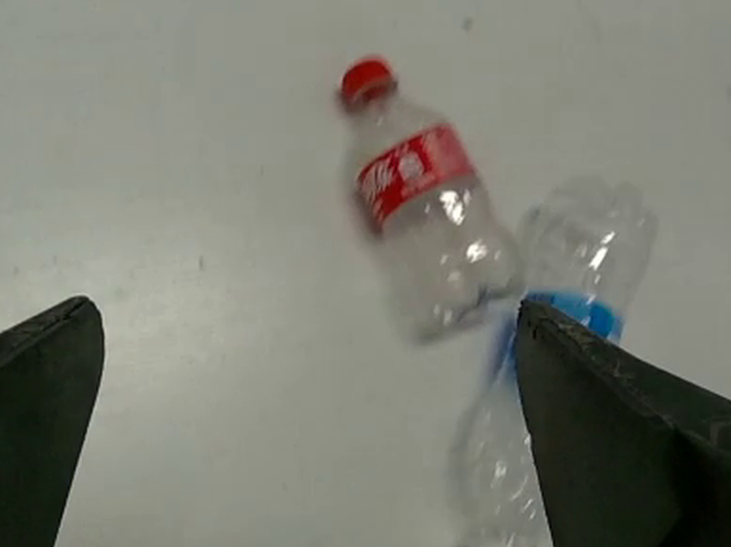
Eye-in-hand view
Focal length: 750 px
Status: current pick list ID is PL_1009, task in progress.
(1) what is distance of the spot at pixel (x=519, y=91) to the camera
I need it in millimeters. Tell me briefly.
Solution: Its depth is about 501 mm.
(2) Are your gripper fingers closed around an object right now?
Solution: No, your gripper fingers are apart with nothing held between them.
(3) Is the spot at pixel (x=680, y=207) nearer the camera than the red-capped bottle seen at (x=427, y=216) is?
Solution: no
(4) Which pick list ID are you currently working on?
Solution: PL_1009
(5) what depth is the spot at pixel (x=569, y=449) at
I need it in millimeters. Tell me briefly.
Solution: 117 mm or so.
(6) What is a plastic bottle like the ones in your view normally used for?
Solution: It is normally used for holding drinks.
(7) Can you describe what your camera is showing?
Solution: Two clear plastic bottles, one with a red label and red cap and the other with a blue label, lie on a pale surface between and partly behind two dark gripper fingers.
